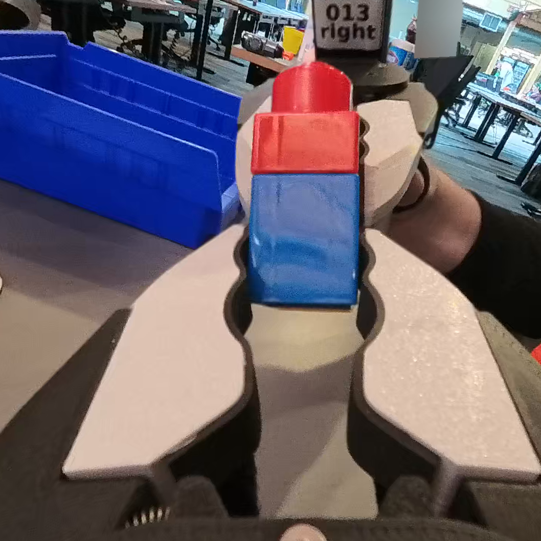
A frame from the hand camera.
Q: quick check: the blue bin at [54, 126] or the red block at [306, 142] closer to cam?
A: the red block
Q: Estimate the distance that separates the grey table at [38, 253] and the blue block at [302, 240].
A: 29.0 cm
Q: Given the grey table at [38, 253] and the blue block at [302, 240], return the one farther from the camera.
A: the grey table
